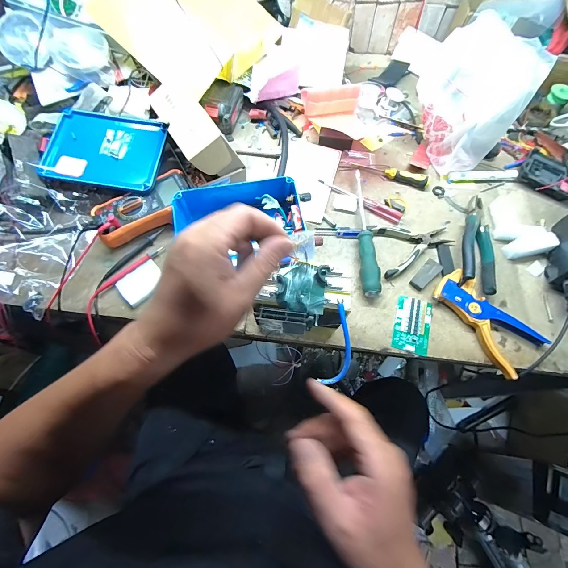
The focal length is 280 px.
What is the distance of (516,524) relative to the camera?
0.907 metres

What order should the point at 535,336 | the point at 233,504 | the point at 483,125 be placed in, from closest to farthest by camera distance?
the point at 233,504 < the point at 535,336 < the point at 483,125

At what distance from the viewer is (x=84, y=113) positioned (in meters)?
0.540

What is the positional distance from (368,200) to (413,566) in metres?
0.496

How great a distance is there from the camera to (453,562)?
866mm

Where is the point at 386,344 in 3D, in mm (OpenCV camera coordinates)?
(157, 92, 437)

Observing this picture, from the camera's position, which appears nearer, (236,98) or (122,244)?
(122,244)

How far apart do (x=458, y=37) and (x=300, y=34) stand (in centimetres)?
36.0

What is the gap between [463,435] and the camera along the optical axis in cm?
98.4

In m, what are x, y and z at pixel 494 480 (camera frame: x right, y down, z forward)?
(0.596, 0.556, 0.804)

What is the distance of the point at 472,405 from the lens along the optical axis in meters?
1.047

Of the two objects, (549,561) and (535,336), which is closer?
(535,336)

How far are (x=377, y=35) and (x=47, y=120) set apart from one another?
0.804 m

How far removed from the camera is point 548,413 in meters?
0.888

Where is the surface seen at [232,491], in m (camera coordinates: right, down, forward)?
(-0.061, 0.247, 0.338)

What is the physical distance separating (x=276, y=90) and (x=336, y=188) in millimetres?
286

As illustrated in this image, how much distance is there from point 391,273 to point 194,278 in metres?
0.367

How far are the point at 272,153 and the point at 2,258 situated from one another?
0.519m

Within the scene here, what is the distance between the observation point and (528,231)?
0.493 meters

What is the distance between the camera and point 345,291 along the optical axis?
13.29 inches

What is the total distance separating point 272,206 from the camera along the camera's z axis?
434mm

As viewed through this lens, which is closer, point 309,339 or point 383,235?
point 309,339

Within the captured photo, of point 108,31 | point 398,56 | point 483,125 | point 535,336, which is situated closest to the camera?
point 535,336
